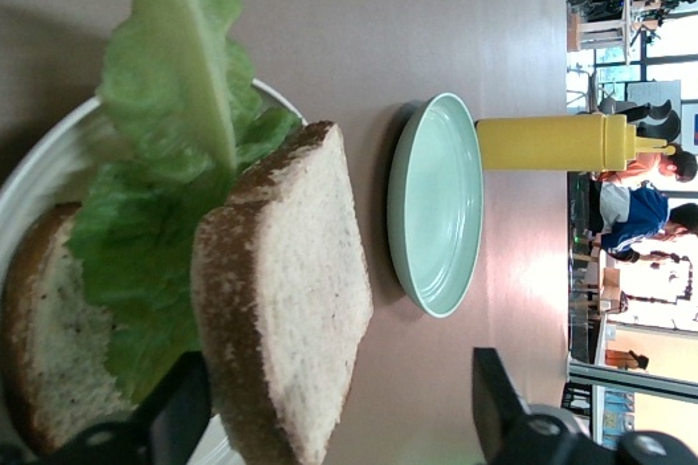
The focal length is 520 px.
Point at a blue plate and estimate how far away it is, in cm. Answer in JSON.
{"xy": [435, 192], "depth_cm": 50.0}
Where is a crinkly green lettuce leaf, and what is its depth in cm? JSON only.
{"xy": [176, 92], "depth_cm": 17.3}
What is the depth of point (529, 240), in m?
0.93
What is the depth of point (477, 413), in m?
0.14
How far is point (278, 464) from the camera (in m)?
0.14
